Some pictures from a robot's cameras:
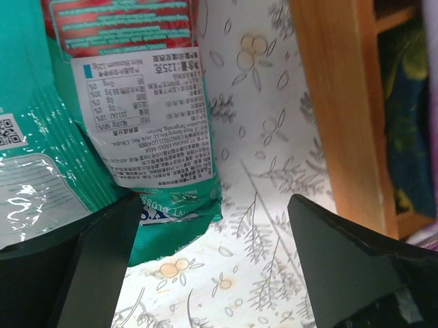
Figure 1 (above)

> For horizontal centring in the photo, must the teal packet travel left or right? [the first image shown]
right
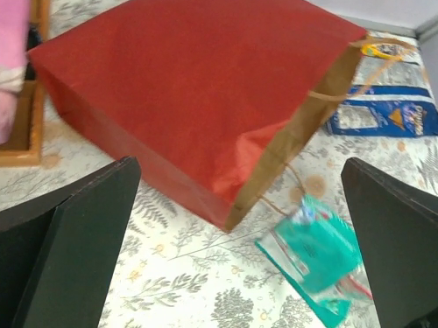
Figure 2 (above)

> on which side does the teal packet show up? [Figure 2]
right
